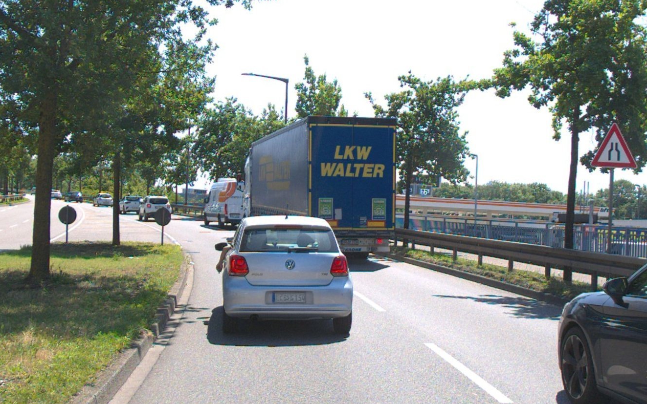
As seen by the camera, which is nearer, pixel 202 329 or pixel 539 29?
pixel 202 329

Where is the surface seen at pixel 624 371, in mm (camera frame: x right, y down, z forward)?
(2198, 1181, 5816)

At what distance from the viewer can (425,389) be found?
691 centimetres

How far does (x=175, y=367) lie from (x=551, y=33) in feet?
37.1

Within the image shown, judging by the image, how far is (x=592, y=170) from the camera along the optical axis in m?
13.6

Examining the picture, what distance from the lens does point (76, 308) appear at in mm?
10707

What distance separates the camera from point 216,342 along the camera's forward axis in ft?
30.5

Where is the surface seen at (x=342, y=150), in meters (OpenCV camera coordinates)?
(0.53, -1.38, 22.14)

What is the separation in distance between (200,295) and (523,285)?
629 cm

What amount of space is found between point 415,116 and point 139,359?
22.2m

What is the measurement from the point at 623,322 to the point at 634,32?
10.4 metres

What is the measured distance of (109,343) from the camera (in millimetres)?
7815

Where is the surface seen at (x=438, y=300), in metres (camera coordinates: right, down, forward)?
(2.01, 1.65, 13.86)

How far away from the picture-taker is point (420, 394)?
22.0 feet

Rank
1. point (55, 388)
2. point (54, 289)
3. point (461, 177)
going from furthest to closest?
point (461, 177) → point (54, 289) → point (55, 388)

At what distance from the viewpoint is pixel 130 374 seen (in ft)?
23.5

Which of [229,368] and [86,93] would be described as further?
[86,93]

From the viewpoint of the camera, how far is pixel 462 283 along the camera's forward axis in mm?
17123

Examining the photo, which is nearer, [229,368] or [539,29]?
[229,368]

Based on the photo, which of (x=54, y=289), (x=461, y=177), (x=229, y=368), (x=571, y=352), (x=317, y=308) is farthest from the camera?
(x=461, y=177)

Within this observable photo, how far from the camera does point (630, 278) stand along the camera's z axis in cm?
560

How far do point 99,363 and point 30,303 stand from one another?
4556mm

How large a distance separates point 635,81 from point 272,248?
326 inches
